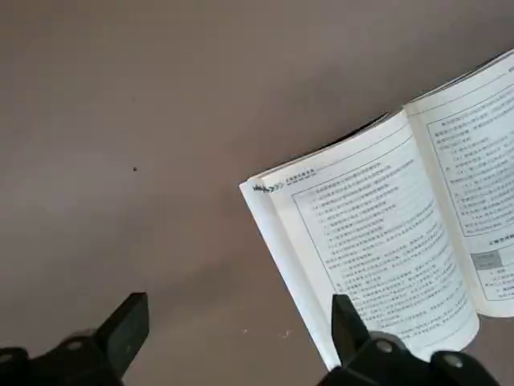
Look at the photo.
Find the offset of the book near <393, 217> from the fingertip point, expressed in the gripper frame. Answer in a sentence. Answer: In the end effector's own frame, reaching the book near <393, 217> takes a move of 0.123 m right, 0.019 m up and 0.116 m forward.
